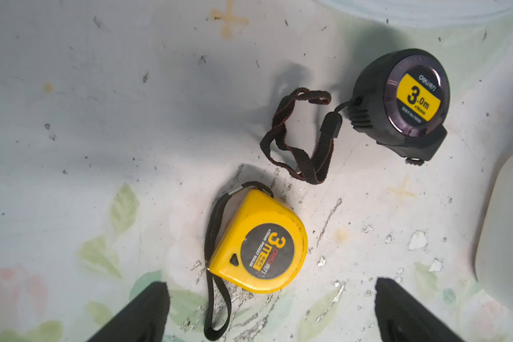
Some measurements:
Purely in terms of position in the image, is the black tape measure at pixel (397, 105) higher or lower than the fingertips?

Higher.

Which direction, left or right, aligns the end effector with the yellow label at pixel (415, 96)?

Right.

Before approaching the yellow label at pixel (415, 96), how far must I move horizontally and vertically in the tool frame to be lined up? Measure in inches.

Right: 3.6 in; up: 2.2 in.

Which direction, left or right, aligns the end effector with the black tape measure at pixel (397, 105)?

Right.

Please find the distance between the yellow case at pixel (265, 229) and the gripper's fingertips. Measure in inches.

Around 1.8 in.

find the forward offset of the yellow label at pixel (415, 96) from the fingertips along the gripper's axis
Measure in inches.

Around 3.1 in.

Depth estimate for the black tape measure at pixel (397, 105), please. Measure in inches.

Around 5.5 in.

